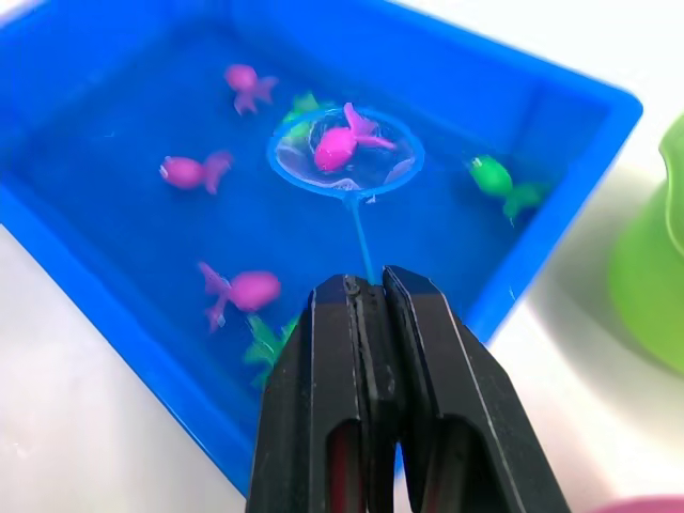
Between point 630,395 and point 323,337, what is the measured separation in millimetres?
188

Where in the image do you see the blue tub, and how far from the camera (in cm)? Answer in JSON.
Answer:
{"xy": [577, 90], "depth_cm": 18.5}

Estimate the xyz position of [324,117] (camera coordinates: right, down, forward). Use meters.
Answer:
(-0.009, -0.072, 0.222)

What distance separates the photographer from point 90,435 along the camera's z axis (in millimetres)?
201

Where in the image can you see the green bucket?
(651,278)

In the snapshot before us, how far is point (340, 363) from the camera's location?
0.061 meters

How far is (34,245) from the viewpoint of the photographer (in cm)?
15.5

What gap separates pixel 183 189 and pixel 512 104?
179mm

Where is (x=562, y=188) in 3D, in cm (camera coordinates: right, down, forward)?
(8.7, -2.5, 16.4)

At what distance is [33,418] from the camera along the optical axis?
0.682 ft

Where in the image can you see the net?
(346, 155)

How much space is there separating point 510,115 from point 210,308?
17.5 cm

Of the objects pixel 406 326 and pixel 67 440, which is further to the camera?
pixel 67 440

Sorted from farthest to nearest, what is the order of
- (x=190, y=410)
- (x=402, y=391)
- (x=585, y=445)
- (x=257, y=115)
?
(x=257, y=115), (x=585, y=445), (x=190, y=410), (x=402, y=391)

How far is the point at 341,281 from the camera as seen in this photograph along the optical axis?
0.082 metres

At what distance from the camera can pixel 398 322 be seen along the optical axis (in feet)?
0.236

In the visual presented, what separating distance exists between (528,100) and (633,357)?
13.1 cm

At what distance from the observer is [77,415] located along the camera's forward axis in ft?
0.677

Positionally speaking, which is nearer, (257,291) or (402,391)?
(402,391)

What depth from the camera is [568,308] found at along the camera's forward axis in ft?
0.663
